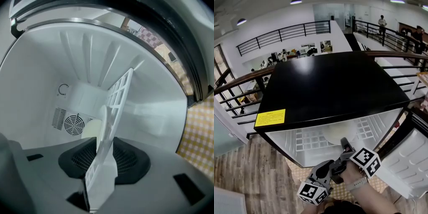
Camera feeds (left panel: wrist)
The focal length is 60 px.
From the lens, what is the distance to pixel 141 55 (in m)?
0.07

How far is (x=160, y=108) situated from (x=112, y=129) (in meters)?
0.19

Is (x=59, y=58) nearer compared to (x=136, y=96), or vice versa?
(x=59, y=58)

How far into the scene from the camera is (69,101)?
0.741ft

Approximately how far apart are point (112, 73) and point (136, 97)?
0.14m

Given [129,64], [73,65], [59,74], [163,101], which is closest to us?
[129,64]

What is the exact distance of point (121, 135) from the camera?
27.6cm

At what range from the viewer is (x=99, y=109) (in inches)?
9.95

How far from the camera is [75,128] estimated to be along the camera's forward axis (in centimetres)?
22.9

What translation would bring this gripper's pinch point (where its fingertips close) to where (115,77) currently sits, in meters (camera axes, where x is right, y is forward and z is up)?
(0.033, 0.040, 0.125)

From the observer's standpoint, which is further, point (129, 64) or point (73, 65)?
point (73, 65)

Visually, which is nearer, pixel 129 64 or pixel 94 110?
pixel 129 64

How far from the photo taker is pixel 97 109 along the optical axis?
0.25 m

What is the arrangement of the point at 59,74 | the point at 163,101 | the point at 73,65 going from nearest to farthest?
the point at 73,65 → the point at 163,101 → the point at 59,74

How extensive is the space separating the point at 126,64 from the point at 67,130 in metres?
0.29

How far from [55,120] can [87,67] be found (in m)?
0.24

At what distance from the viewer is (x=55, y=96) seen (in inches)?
8.18

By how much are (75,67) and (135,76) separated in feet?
0.50

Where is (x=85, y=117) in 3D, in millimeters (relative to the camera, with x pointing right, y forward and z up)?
(-85, 239, -44)

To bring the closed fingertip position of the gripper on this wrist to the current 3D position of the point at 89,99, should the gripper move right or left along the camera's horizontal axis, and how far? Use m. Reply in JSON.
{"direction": "left", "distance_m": 0.059}

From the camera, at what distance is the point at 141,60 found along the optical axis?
0.256ft

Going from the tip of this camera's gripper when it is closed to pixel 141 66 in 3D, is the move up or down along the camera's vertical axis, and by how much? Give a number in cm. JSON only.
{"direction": "up", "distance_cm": 12.0}

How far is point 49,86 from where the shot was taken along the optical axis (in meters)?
0.17

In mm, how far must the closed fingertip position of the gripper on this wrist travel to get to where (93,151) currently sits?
27

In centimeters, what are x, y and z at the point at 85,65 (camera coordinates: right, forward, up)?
(-4.8, 12.7, 9.5)

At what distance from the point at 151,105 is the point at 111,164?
1.107ft

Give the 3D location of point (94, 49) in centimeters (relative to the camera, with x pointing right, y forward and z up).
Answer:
(-1.9, 8.0, 9.2)
